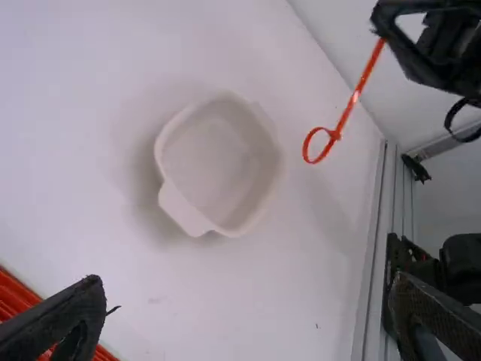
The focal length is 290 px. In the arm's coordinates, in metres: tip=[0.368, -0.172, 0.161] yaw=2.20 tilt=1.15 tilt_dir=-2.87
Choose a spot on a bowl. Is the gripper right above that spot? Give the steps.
Bowl: pixel (173, 201)
Where the gripper would land: (94, 335)
Offset right in the picture ≈ 0.030 m
Offset up in the picture ≈ 0.109 m
Picture right, in the arm's axes = (cos(yaw), sin(yaw)) = (cos(2.20), sin(2.20)) = (-0.589, 0.808)
Picture up, in the arm's axes = (-sin(yaw), cos(yaw)) = (-0.808, -0.589)
Move = offset right × picture right + offset up × picture up = 0.030 × (-0.589, 0.808) + 0.109 × (-0.808, -0.589) = (-0.106, -0.040) m
Target = tip + move = (0.368, -0.172) + (-0.106, -0.040) = (0.262, -0.212) m
Distance to move = √((-0.106)² + (-0.040)²) = 0.113 m
Lined up (within 0.02 m)? 0.113 ≥ 0.02, so no
